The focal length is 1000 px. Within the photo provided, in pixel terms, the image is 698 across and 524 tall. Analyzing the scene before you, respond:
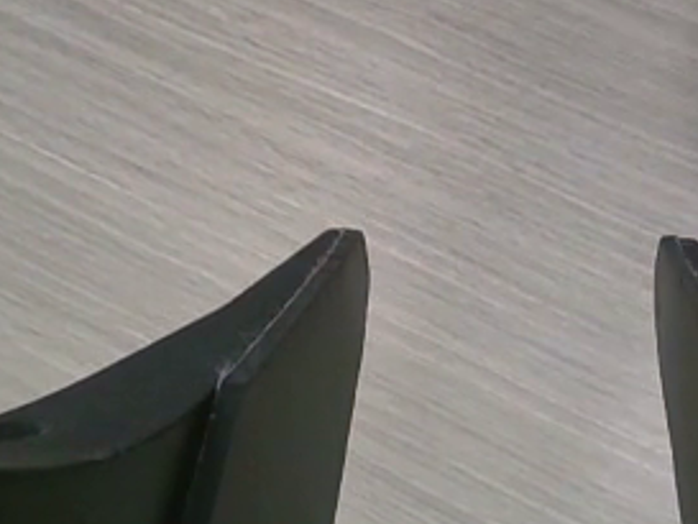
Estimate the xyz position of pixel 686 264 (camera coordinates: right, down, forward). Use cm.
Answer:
(4.3, 0.1, 12.5)

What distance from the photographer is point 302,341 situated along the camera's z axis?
0.110 m

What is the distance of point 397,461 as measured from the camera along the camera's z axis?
1.206ft

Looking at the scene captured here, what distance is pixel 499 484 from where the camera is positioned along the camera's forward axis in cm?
35.1

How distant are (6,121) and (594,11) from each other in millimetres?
238

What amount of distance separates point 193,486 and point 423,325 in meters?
0.271

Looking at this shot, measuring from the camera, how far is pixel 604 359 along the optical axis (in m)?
0.321

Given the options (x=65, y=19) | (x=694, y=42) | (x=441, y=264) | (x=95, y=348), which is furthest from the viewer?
(x=95, y=348)

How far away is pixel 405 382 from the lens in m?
0.358

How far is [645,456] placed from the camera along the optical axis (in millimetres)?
323

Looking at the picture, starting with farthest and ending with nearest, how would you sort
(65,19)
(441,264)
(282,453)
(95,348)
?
(95,348) → (65,19) → (441,264) → (282,453)

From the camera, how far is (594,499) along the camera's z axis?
1.101 feet

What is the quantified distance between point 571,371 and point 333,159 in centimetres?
10.8

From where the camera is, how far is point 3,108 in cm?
41.1

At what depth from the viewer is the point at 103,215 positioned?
40.1 cm

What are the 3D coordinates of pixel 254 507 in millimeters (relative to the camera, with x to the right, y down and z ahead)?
(-8, 22, 95)

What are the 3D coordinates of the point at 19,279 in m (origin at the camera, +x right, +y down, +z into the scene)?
(-0.129, 0.005, 0.428)

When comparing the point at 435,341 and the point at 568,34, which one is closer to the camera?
the point at 568,34

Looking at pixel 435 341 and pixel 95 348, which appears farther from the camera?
pixel 95 348

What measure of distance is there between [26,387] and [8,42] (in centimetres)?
13.9

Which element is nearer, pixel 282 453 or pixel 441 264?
pixel 282 453

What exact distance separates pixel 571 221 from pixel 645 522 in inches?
4.05

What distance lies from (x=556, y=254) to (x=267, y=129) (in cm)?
11.2
